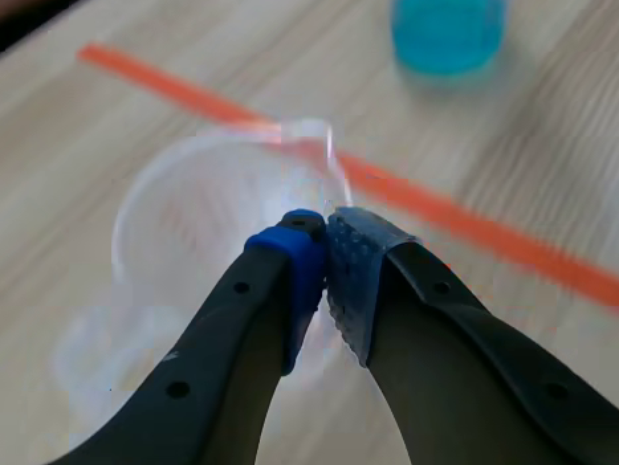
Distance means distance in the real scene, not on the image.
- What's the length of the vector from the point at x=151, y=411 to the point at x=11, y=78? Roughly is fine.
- About 0.42 m
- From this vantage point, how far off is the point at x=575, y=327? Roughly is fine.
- About 0.24 m
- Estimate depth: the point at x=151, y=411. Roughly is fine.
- About 0.06 m
